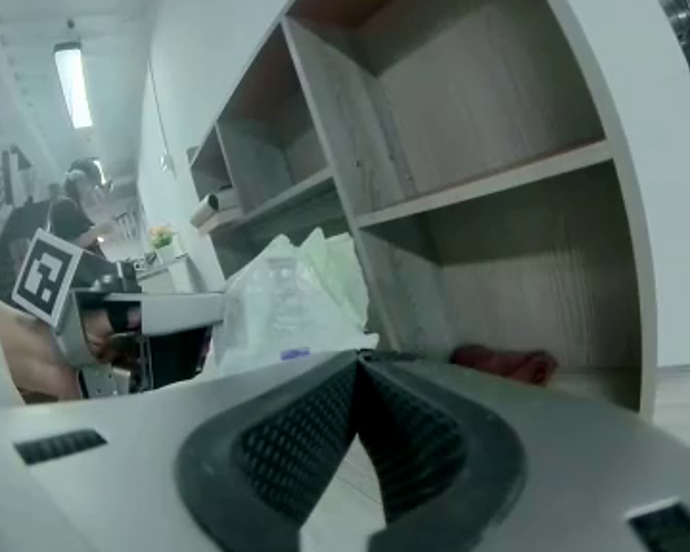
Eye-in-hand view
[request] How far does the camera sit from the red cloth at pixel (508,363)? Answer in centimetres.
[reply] 36 cm
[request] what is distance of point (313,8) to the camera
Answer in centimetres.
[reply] 26 cm
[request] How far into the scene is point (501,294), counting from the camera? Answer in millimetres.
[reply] 367 mm
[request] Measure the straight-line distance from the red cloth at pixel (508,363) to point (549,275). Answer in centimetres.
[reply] 13 cm
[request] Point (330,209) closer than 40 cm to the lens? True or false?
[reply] false
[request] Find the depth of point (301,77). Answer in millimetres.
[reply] 282 mm
